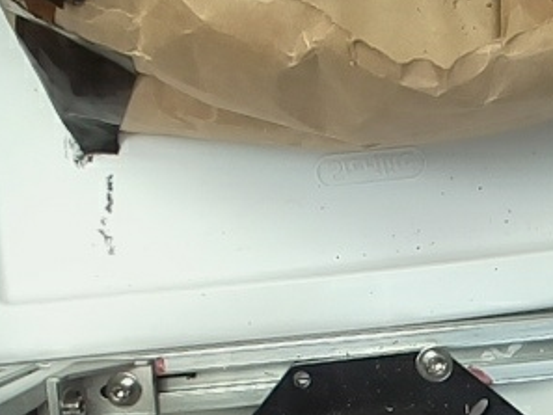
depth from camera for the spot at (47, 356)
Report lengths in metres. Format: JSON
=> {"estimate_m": 0.274}
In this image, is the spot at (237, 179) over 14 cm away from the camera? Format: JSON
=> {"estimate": true}
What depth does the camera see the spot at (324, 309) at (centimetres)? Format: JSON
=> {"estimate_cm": 27.3}
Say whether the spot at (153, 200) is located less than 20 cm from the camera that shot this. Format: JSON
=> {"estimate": false}
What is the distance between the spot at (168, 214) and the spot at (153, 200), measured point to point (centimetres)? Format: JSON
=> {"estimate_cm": 1.0}
